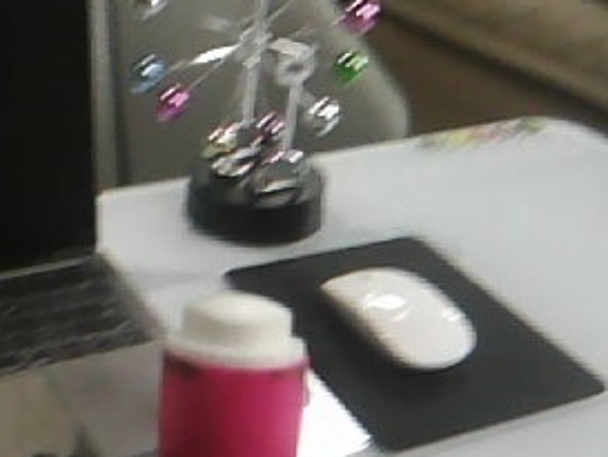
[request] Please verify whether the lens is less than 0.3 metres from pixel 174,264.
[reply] no
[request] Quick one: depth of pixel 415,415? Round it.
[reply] 0.63 metres
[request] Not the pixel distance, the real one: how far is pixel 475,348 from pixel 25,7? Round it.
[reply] 0.36 metres
